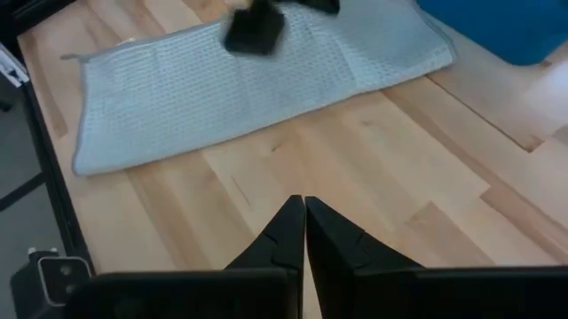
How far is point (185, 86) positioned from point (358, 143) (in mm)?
206

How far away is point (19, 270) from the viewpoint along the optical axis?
218mm

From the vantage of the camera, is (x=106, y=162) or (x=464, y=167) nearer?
(x=464, y=167)

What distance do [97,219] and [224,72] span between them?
7.99 inches

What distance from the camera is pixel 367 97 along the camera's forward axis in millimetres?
281

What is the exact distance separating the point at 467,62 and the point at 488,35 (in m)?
0.030

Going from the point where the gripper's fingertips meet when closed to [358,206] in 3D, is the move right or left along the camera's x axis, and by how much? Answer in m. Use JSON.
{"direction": "right", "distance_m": 0.053}

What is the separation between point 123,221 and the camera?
27.7 centimetres

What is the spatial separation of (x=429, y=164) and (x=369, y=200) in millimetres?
60

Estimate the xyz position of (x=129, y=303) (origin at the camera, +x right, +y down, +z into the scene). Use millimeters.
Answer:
(-19, 18, 35)

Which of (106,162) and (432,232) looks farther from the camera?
(106,162)

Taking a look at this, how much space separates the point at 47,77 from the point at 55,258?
0.281 m

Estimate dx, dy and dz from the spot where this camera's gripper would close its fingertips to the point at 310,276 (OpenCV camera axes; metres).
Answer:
(0.011, 0.075, 0.118)

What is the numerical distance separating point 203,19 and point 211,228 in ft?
0.898

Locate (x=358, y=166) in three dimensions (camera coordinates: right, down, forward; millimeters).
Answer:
(67, 7, 255)

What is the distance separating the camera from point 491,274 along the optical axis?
3.6cm

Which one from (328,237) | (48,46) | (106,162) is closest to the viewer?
(328,237)

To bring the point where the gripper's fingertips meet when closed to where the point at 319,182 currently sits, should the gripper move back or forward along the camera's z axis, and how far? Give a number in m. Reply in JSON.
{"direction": "forward", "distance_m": 0.147}

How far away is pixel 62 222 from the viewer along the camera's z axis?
11.44 inches

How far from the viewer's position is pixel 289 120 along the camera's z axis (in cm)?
28.7

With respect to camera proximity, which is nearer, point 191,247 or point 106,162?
point 191,247

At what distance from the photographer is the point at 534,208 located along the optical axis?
0.706 ft

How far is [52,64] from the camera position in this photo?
1.303 ft

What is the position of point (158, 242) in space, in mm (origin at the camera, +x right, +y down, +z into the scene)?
(-113, 77, 262)

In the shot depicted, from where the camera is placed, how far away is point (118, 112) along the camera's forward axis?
337 millimetres

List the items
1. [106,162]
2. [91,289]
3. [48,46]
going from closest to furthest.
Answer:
[91,289]
[106,162]
[48,46]

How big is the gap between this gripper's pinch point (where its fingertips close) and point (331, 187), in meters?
0.147
